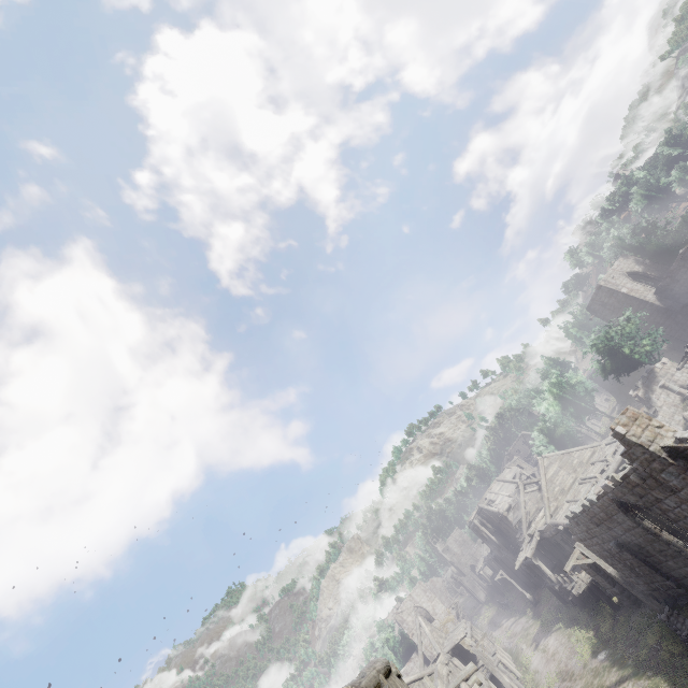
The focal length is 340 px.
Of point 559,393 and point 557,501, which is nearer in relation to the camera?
point 557,501

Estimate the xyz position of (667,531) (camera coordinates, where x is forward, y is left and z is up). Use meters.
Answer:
(14.94, -14.03, -8.15)

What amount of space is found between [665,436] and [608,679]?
15.1 m

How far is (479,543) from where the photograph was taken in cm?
7262

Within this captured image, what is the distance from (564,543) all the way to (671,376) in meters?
15.9

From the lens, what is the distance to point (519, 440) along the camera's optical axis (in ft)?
227

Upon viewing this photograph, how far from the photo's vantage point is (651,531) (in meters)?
15.2

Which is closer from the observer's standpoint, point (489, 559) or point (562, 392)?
point (562, 392)

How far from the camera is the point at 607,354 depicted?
1235 inches

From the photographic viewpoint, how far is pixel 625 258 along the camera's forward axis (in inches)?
1479

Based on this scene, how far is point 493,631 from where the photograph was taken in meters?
49.2

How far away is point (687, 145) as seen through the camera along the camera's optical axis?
79938 millimetres

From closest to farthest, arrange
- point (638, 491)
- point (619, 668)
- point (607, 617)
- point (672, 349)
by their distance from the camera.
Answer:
point (638, 491) → point (619, 668) → point (607, 617) → point (672, 349)

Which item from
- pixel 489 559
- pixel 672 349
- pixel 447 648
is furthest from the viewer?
pixel 489 559

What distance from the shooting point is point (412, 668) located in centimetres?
4525

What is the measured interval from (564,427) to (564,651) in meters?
21.6

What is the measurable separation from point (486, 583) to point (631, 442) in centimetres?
7342

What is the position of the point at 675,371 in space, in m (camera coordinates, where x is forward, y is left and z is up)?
(27.92, -26.92, -2.23)

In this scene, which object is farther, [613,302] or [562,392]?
[562,392]

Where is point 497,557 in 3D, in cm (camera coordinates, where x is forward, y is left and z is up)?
(5084, -2264, -3154)

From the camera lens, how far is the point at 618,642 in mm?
19312

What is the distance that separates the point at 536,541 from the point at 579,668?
391 inches

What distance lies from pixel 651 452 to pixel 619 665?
14261mm
